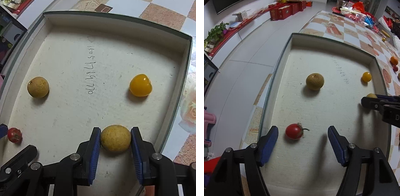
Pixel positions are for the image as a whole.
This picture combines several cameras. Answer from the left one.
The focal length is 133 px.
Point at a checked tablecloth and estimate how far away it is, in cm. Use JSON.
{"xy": [161, 2], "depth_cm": 16.4}
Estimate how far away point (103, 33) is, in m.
0.158
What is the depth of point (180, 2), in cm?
15.8
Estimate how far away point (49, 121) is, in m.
0.146
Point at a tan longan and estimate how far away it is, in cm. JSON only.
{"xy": [115, 138], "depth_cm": 10.4}
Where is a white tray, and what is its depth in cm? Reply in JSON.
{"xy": [186, 51], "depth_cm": 11.2}
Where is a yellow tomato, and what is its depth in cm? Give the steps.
Pixel: (140, 84)
Endpoints: (129, 89), (151, 82)
Apparent span = sqrt((151 - 129)^2 + (89 - 82)^2) = 23 px
True span ≈ 2.2 cm
Distance = focal length * true span / apparent span = 133 * 2.2 / 23 = 12.7 cm
